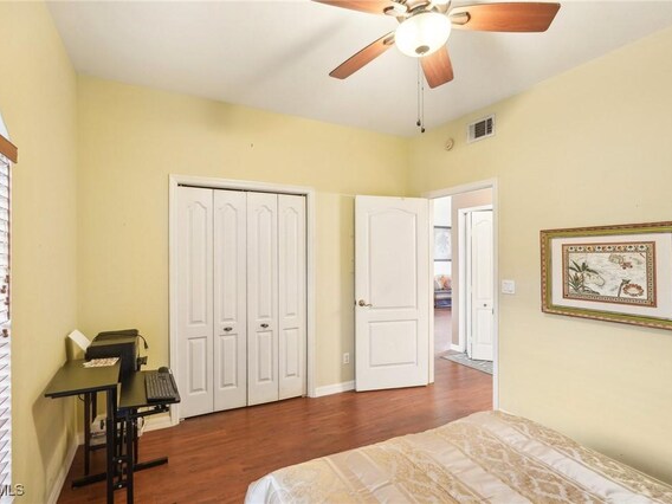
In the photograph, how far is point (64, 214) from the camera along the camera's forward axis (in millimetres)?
2234

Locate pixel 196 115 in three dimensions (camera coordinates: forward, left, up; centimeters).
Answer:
(303, 120, 118)

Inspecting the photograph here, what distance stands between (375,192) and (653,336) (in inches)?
102

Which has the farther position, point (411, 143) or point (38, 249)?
point (411, 143)

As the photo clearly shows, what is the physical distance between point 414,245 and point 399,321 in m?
0.83

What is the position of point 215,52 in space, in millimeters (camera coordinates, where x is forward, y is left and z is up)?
(2364, 809, 1338)

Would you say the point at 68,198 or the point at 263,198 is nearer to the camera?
the point at 68,198

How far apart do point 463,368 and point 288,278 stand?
2695 mm

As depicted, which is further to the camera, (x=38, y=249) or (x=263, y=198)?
(x=263, y=198)

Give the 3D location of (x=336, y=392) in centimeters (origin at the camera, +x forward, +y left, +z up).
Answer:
(371, 0, -145)

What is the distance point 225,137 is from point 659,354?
347 centimetres

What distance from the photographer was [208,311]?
3.11m

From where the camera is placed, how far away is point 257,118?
3308mm

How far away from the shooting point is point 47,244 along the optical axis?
1873mm

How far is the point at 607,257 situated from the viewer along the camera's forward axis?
2.46 metres

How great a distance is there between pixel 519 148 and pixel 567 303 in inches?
50.1

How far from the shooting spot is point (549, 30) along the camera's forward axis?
220 cm

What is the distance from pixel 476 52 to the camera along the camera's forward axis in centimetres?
244

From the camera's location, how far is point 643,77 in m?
2.30

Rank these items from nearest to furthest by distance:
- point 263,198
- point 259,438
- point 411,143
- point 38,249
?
point 38,249 → point 259,438 → point 263,198 → point 411,143

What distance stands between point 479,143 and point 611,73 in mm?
1035

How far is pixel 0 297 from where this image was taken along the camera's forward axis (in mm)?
1312

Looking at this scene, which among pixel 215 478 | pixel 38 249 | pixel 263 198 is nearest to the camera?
pixel 38 249
